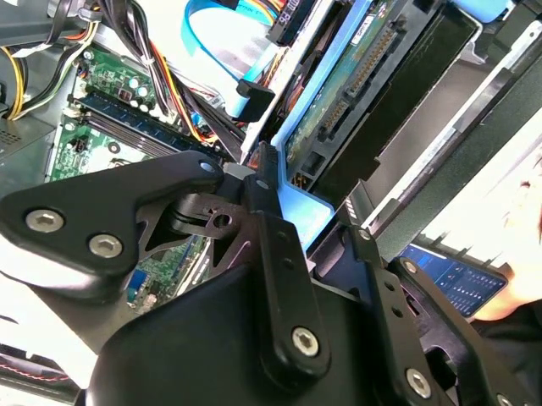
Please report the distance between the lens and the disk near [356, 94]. approximately 13.2 cm
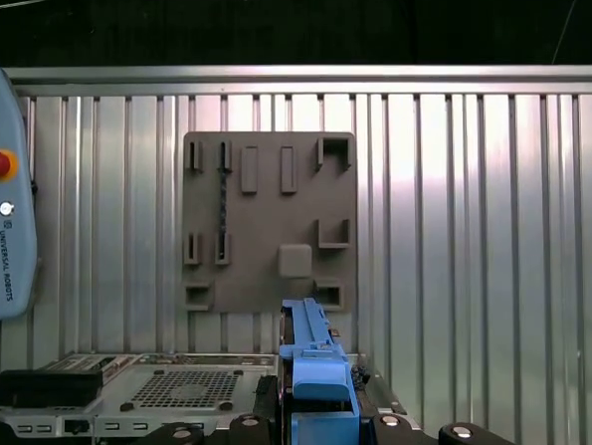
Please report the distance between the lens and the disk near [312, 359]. approximately 13.1 cm
